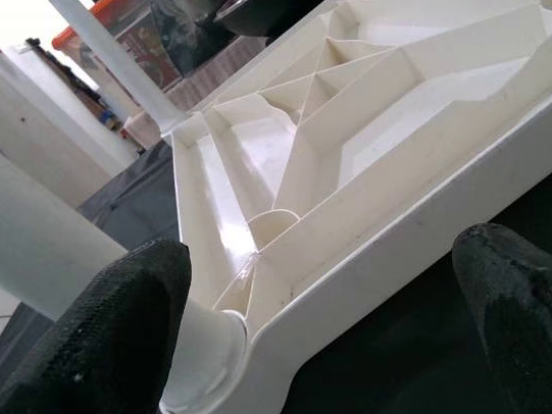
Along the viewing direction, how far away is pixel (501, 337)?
0.079 metres

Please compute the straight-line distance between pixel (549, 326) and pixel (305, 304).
0.102 metres

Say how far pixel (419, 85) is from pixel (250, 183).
0.136 metres

